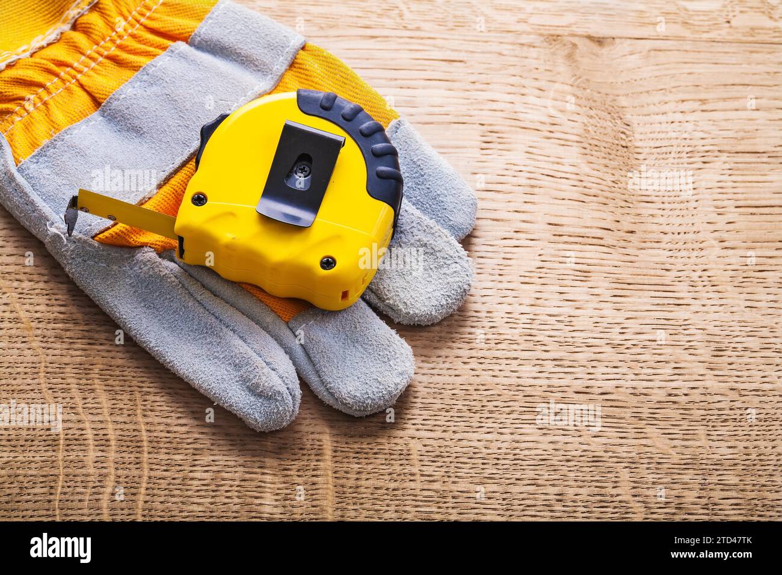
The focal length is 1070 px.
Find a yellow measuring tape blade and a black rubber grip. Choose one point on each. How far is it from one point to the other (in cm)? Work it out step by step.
Yellow measuring tape blade: at (127, 213), depth ≈ 37.3 cm
Black rubber grip: at (365, 142), depth ≈ 38.0 cm
Difference across the image ≈ 8.7 cm
Depth difference = 38.0 - 37.3 = 0.7 cm
Distance = sqrt(difference across the image^2 + depth difference^2) = sqrt(8.7^2 + 0.7^2) = 8.7 cm
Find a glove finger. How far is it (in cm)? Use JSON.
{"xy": [188, 330], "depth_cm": 38.7}
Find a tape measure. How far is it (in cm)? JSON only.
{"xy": [283, 198], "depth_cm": 36.9}
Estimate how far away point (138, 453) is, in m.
0.389
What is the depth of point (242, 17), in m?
0.416
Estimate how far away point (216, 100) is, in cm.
40.6
